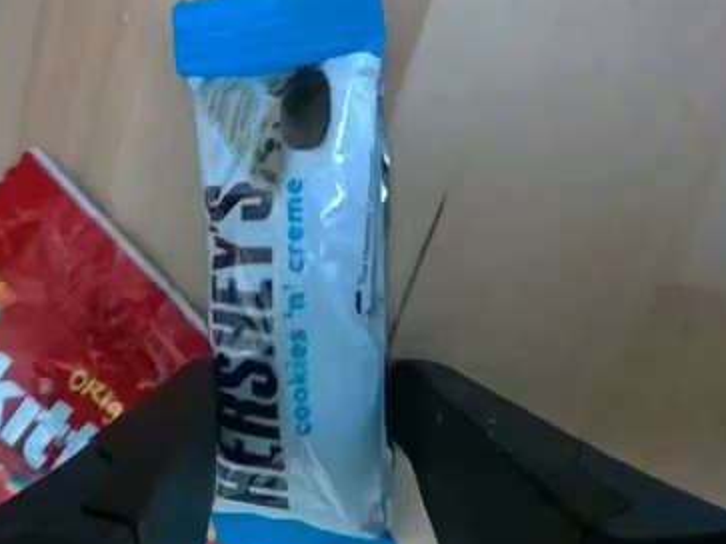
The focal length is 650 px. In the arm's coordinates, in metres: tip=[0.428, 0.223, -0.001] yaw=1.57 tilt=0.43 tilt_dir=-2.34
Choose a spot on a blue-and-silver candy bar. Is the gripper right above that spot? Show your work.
Blue-and-silver candy bar: at (293, 311)
Spot straight below the gripper: (332, 398)
Gap right in the picture ~ -0.003 m
Gap up in the picture ~ 0.016 m
Picture right, in the arm's axes = (cos(yaw), sin(yaw)) = (cos(1.57), sin(1.57)) = (0.001, 1.000)
Picture up, in the arm's axes = (-sin(yaw), cos(yaw)) = (-1.000, 0.001)
Move = gap right * picture right + gap up * picture up = -0.003 * (0.001, 1.000) + 0.016 * (-1.000, 0.001) = (-0.016, -0.003) m
Goal = tip + move = (0.428, 0.223) + (-0.016, -0.003) = (0.412, 0.220) m
Distance to move = sqrt((-0.016)**2 + (-0.003)**2) = 0.016 m
Lined up (within 0.02 m)? 0.016 < 0.02, so yes
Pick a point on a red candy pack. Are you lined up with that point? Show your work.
Red candy pack: at (35, 433)
Spot straight below the gripper: (332, 398)
Gap right in the picture ~ -0.051 m
Gap up in the picture ~ -0.007 m
Picture right, in the arm's axes = (cos(yaw), sin(yaw)) = (cos(1.57), sin(1.57)) = (0.001, 1.000)
Picture up, in the arm's axes = (-sin(yaw), cos(yaw)) = (-1.000, 0.001)
Move = gap right * picture right + gap up * picture up = -0.051 * (0.001, 1.000) + (-0.007) * (-1.000, 0.001) = (0.007, -0.051) m
Goal = tip + move = (0.428, 0.223) + (0.007, -0.051) = (0.435, 0.172) m
Distance to move = sqrt(0.007**2 + (-0.051)**2) = 0.051 m
Lined up (within 0.02 m)? 0.051 >= 0.02, so no
